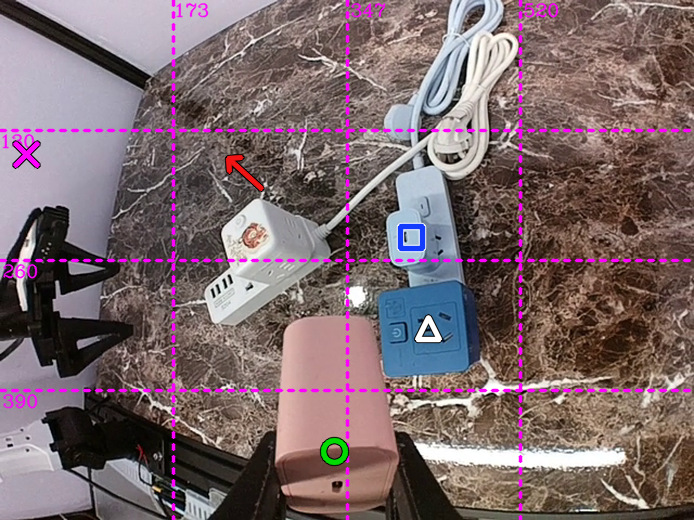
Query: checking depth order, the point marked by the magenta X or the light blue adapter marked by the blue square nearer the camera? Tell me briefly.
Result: The light blue adapter marked by the blue square is in front.
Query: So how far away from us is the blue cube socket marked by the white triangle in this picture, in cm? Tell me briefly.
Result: 23 cm from the camera.
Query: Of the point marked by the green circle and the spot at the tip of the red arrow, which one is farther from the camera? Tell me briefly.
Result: The spot at the tip of the red arrow is deeper.
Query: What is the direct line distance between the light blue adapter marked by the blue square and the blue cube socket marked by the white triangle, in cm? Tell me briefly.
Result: Roughly 7 cm in a straight line.
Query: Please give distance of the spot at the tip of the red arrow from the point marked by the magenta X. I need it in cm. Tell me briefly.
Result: About 46 cm apart.
